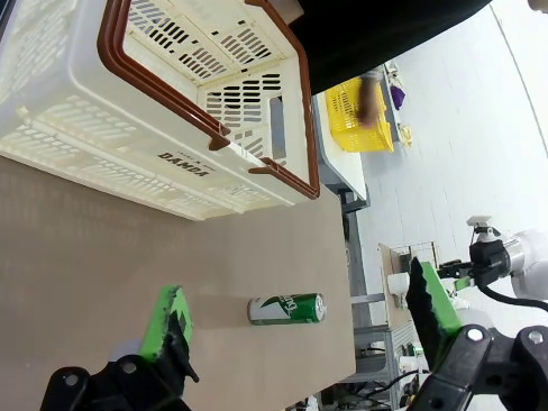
Which one is deeper in the image, the basket at (147, 83) or the far-off can at (290, 308)?
=> The more distant is the far-off can.
Tell me how wide the far-off can at (290, 308) is.
=> About 5.0 cm across.
distance the basket at (147, 83) and the far-off can at (290, 308)
=> It comes to 51.6 cm.
